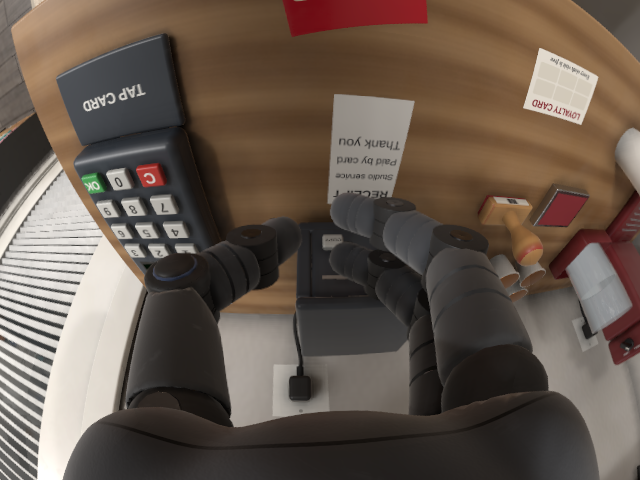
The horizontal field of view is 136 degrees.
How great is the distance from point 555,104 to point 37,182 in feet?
5.021

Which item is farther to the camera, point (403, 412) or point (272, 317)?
point (272, 317)

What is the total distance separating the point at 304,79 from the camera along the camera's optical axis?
6.02 inches

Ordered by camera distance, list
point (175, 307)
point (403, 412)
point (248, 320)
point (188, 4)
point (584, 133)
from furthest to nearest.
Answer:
point (248, 320) → point (403, 412) → point (584, 133) → point (188, 4) → point (175, 307)

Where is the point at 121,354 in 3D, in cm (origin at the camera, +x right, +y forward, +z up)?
(-32.2, 32.6, -18.6)

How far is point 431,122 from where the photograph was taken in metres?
0.176

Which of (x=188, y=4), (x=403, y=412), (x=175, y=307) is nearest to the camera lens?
(x=175, y=307)

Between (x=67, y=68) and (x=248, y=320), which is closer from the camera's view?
(x=67, y=68)

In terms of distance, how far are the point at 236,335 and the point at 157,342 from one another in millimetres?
362

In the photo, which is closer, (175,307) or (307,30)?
(175,307)

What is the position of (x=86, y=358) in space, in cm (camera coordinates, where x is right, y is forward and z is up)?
(-42.5, 32.5, -21.6)

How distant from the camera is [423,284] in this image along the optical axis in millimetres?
101

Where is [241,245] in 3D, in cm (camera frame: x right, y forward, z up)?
(-3.4, 11.4, -0.2)

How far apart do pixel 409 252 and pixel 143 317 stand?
0.328ft

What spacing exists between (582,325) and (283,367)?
2.106 feet

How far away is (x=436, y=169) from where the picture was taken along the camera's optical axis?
21.0cm

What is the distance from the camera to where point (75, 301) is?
394 mm

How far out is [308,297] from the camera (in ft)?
0.612

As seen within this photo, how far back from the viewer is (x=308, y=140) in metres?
0.189

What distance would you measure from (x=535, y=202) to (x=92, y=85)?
0.434 metres

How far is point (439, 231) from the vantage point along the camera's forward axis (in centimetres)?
9.5

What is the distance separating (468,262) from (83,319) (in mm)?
614

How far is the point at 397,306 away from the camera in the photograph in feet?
0.387
